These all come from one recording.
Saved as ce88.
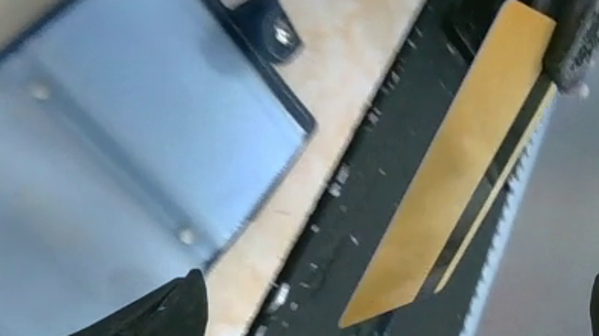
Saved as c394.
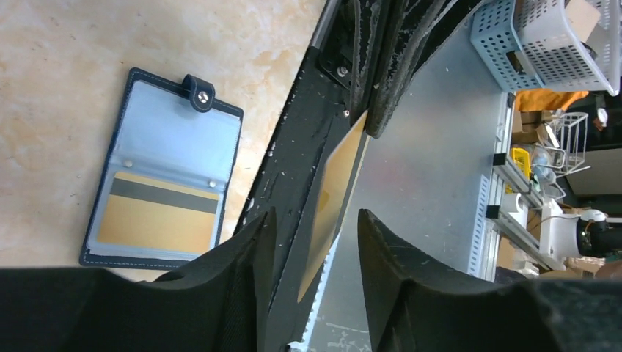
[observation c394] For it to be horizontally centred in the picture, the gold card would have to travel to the right.
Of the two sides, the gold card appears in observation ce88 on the right.
